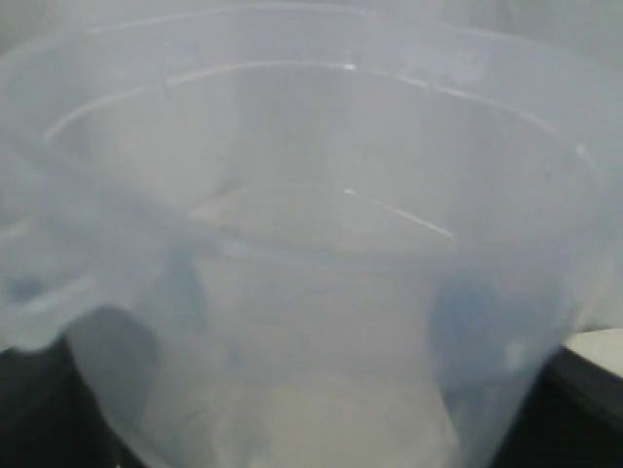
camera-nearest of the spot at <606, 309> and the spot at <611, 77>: The spot at <611, 77>
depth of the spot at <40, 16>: 23.4 cm
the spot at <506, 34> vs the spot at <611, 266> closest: The spot at <506, 34>
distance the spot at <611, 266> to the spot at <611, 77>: 15.7 cm
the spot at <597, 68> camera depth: 33.6 cm
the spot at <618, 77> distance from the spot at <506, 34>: 9.3 cm
